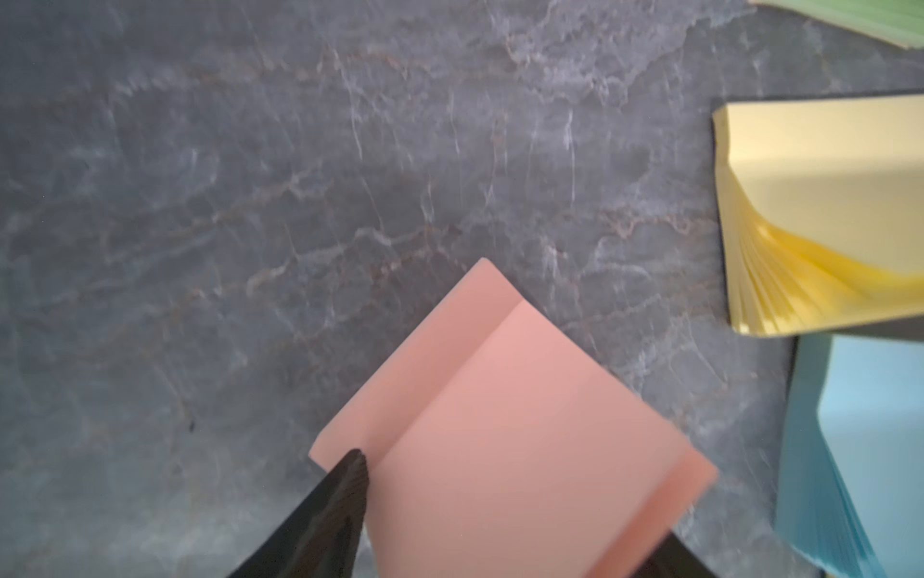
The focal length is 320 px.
What's the hand-relative offset to the curled yellow page seen at [819, 165]?
A) right by 12.4 cm / down by 7.2 cm / forward by 5.7 cm
B) left by 12.4 cm / up by 7.2 cm / forward by 5.7 cm
C) left by 12.4 cm / down by 7.2 cm / forward by 5.7 cm
D) right by 12.4 cm / up by 7.2 cm / forward by 5.7 cm
D
